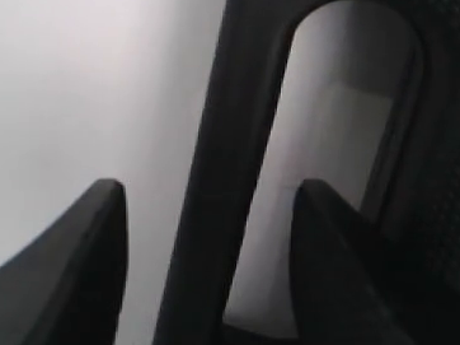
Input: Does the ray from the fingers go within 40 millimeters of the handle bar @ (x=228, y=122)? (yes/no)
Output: Yes.
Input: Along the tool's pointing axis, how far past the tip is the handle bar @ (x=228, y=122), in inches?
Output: 0.6
